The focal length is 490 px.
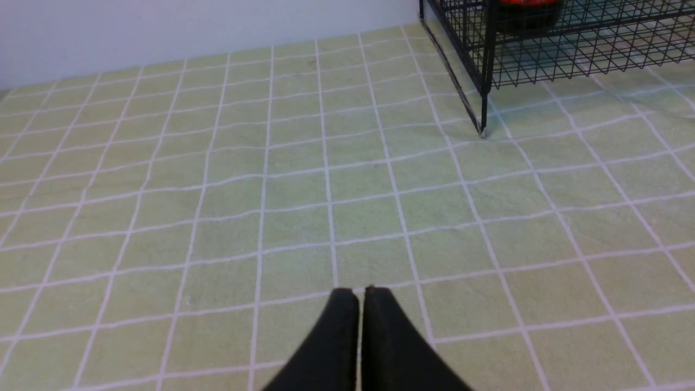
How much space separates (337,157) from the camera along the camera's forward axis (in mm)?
387

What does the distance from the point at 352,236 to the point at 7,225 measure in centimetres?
26.0

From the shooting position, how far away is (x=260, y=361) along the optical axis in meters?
0.261

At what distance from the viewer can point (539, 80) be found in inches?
17.02

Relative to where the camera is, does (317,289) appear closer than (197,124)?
Yes

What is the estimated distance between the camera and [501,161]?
0.359 metres

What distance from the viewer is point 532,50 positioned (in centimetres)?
47.4

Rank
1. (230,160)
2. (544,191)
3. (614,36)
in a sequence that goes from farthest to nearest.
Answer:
(614,36), (230,160), (544,191)

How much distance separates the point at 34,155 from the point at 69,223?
0.118 metres

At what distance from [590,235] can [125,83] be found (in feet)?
1.526

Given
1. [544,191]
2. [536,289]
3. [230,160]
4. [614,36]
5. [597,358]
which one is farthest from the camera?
[614,36]

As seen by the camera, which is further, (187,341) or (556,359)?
(187,341)

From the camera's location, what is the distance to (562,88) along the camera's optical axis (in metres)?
0.421

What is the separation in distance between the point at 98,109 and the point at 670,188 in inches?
19.27

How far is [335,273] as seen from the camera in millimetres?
300

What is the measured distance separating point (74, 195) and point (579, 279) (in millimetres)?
364

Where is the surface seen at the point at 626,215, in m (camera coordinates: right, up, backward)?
(0.172, -0.009, -0.307)

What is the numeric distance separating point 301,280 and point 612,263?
0.181m

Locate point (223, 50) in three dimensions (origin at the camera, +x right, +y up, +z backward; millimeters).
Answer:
(-142, 170, -552)

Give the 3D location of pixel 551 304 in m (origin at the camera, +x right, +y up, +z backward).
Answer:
(0.109, -0.056, -0.266)

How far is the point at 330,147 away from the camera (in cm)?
39.7

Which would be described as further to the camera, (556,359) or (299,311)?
(299,311)

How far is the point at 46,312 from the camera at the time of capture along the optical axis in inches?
11.87
